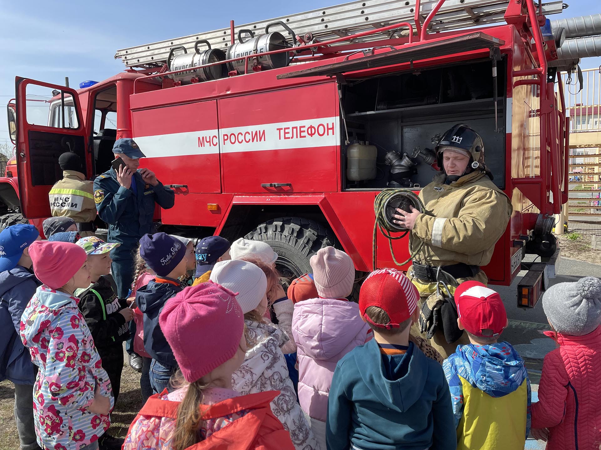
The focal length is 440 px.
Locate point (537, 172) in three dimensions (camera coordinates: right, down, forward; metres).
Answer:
(2.25, -0.50, 4.13)

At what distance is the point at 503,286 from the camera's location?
594 centimetres

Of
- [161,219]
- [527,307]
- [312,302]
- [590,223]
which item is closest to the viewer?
[312,302]

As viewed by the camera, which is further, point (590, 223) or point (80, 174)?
point (590, 223)

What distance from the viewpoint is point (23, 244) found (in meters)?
2.73

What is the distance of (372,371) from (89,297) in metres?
1.87

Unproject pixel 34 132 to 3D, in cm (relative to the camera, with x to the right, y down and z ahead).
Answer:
(-338, -117, 555)

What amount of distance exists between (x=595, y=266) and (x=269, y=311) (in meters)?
7.12

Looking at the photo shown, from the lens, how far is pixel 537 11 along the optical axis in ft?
12.8

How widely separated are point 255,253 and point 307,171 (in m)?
1.43

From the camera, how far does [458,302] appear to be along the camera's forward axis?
2.01 metres

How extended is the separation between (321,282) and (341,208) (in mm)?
1780

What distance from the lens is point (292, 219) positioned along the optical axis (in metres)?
4.15

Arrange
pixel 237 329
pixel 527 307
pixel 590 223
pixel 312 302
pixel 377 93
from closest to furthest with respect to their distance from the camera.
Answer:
pixel 237 329
pixel 312 302
pixel 527 307
pixel 377 93
pixel 590 223

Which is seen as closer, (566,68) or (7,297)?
(7,297)

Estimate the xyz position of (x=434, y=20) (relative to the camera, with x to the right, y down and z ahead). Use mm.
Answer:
(1288, -1970, 4188)

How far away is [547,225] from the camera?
4035 millimetres

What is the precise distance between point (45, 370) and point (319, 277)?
53.8 inches

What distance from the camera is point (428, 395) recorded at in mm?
1492

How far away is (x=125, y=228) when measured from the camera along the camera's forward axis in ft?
13.5

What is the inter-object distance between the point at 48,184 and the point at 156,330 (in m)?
4.41

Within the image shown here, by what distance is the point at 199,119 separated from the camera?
4.55 meters

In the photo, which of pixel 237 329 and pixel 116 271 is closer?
pixel 237 329
